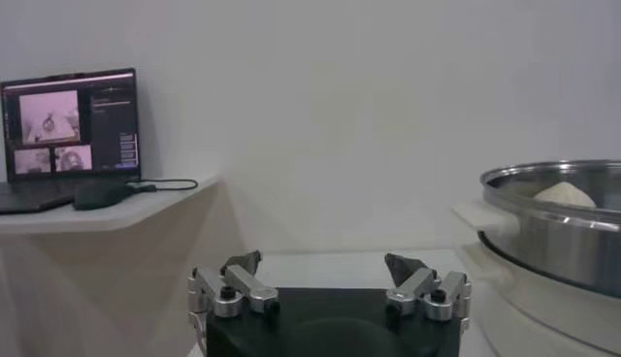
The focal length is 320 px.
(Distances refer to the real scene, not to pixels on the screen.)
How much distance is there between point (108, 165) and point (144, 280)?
0.315m

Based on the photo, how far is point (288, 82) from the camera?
28.06 inches

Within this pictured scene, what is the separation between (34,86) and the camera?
74.8 cm

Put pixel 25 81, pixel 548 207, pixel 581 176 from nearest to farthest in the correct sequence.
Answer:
pixel 548 207 < pixel 581 176 < pixel 25 81

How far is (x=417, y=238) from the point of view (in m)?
0.735

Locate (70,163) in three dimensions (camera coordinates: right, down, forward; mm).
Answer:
(-564, -38, 738)

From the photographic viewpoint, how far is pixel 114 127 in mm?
727

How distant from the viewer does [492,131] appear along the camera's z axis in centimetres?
68.6

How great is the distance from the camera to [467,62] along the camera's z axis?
66.9 cm

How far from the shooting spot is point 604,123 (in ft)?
2.172

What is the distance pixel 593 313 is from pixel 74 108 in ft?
3.171

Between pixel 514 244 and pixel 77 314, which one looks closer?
pixel 514 244

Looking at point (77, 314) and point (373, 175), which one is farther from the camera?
point (77, 314)

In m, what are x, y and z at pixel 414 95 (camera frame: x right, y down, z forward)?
(0.223, -0.182, 0.690)

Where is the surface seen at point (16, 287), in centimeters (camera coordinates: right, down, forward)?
(-81.2, 29.6, 87.1)

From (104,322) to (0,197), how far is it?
0.456 metres

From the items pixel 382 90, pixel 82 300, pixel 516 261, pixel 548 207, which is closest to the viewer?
pixel 548 207

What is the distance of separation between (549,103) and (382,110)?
348 millimetres

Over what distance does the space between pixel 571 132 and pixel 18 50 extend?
128.4cm

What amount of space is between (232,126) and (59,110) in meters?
0.409

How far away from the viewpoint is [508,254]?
0.345 meters

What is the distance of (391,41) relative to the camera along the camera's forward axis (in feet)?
2.223
